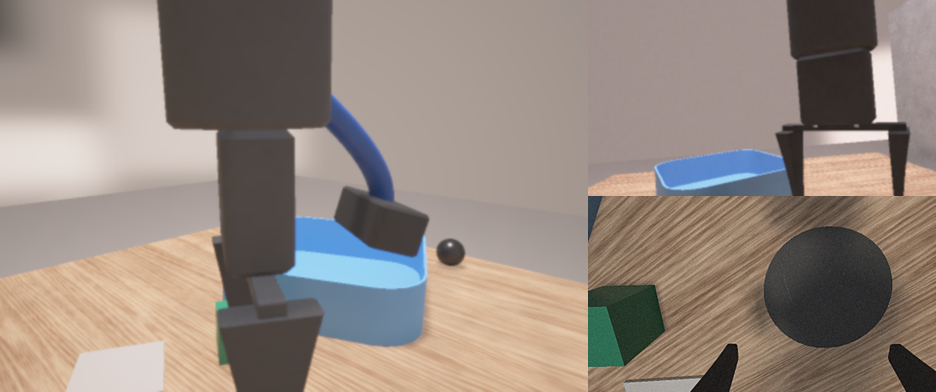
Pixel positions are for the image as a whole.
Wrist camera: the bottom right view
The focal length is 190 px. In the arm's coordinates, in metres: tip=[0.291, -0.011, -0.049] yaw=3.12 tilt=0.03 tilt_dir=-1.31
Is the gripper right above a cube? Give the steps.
Cube: pixel (606, 325)
Spot straight below the gripper: (806, 313)
Gap right in the picture ≈ -0.116 m
Gap up in the picture ≈ 0.008 m, ignoring height (the point only appears below the landing spot because of the viewpoint)
Picture right, in the arm's axes = (cos(yaw), sin(yaw)) = (cos(3.12), sin(3.12)) = (-1.000, 0.022)
Picture up, in the arm's axes = (-sin(yaw), cos(yaw)) = (-0.022, -1.000)
Move = gap right · picture right + gap up · picture up = -0.116 · (-1.000, 0.022) + 0.008 · (-0.022, -1.000) = (0.116, -0.011) m
New position = tip + move = (0.291, -0.011) + (0.116, -0.011) = (0.407, -0.022) m
Length of the move = √(0.116² + (-0.011)²) = 0.117 m
Lined up (within 0.02 m)? 0.117 ≥ 0.02, so no
